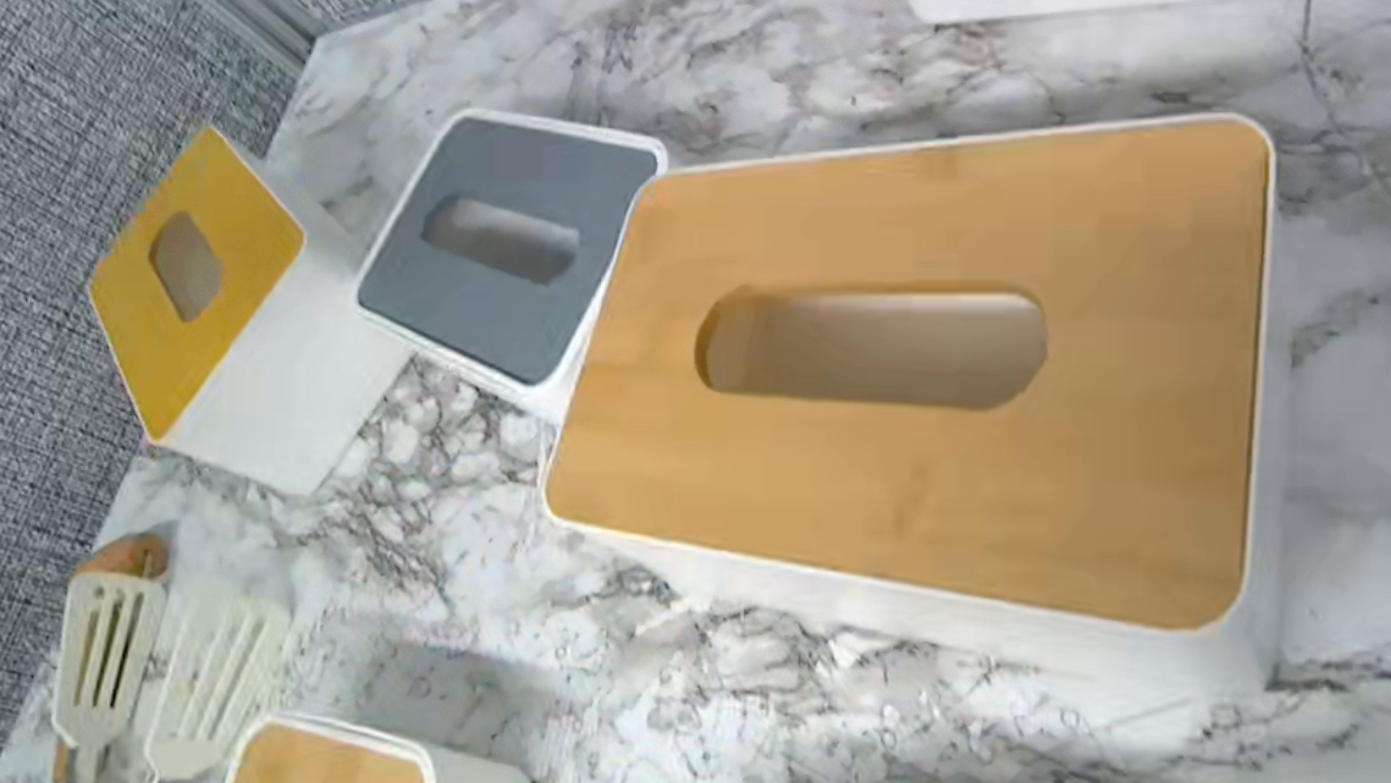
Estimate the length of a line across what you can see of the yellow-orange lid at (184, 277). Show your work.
Physical size ~ 12.9 cm
Opposite edges: (119, 368), (257, 176)
Size in pixels = sqrt((257 - 119)**2 + (368 - 176)**2) = 236 px
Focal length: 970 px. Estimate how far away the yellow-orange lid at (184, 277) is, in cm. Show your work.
Depth = focal length * physical size / size in pixels = 970 * 12.9 / 236 = 53.0 cm
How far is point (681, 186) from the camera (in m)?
0.356
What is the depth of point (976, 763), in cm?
31.6
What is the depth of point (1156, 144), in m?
0.264
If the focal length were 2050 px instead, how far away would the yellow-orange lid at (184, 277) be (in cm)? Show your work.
Depth = focal length * physical size / size in pixels = 2050 * 12.9 / 236 = 112.1 cm
